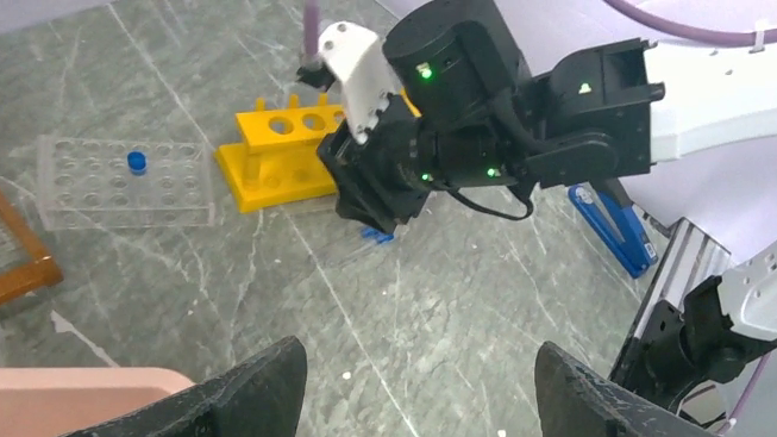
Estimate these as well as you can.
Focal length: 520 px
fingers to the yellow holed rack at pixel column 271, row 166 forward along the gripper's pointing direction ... 0.32 m
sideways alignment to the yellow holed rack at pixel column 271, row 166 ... Left 0.16 m
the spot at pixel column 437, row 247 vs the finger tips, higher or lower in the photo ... Higher
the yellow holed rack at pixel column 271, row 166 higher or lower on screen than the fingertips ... Higher
